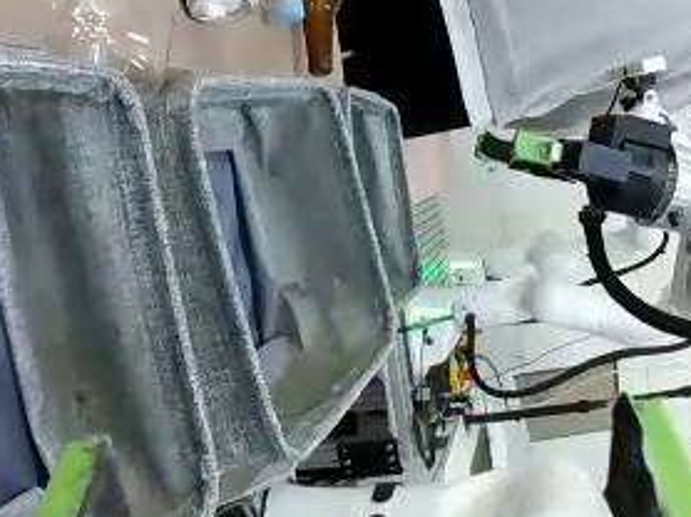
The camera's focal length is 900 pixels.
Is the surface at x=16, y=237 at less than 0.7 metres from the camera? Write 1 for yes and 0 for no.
1
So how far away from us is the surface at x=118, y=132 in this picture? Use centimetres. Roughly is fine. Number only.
41
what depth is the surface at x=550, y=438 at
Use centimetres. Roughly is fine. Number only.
301
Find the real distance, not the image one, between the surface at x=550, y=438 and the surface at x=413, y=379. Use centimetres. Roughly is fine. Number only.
116
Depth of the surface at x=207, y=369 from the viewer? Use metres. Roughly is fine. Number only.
0.47
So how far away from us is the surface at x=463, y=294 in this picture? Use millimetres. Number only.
2271
